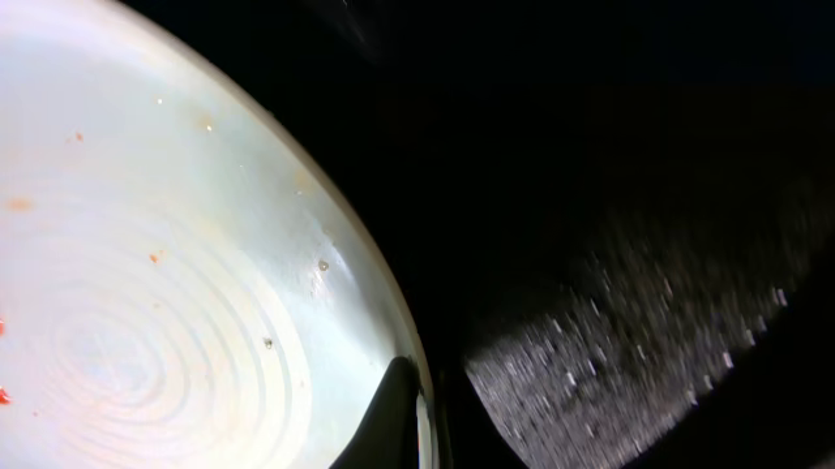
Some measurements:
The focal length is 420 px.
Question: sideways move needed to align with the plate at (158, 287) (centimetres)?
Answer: left: 6.5 centimetres

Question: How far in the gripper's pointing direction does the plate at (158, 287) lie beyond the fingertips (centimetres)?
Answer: 2.0 centimetres

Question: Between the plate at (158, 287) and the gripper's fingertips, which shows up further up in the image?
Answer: the plate at (158, 287)

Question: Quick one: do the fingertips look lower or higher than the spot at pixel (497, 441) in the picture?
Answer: higher

